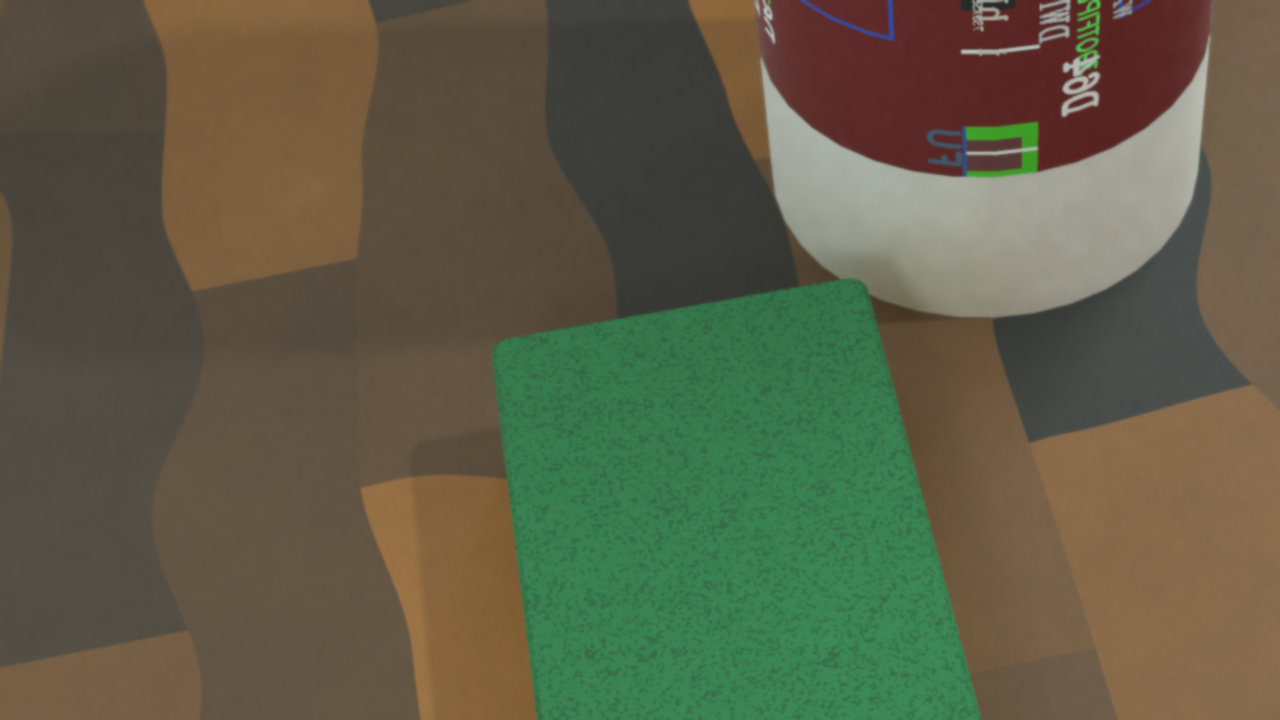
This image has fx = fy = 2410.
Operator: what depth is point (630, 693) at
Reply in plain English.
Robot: The image puts point (630, 693) at a depth of 39.6 cm.
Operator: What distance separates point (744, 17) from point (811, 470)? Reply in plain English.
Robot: The straight-line distance between point (744, 17) and point (811, 470) is 15.3 cm.
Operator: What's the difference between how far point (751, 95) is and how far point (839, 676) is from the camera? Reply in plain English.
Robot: Relative to point (839, 676), point (751, 95) is further back by 13.1 cm.
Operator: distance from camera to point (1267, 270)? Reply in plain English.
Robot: Point (1267, 270) has a depth from the camera of 47.6 cm.
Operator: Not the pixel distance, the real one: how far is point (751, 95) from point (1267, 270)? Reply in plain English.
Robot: Straight-line distance, point (751, 95) to point (1267, 270): 11.7 cm.
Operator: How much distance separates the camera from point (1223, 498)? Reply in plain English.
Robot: Looking through the camera, point (1223, 498) is about 44.3 cm away.
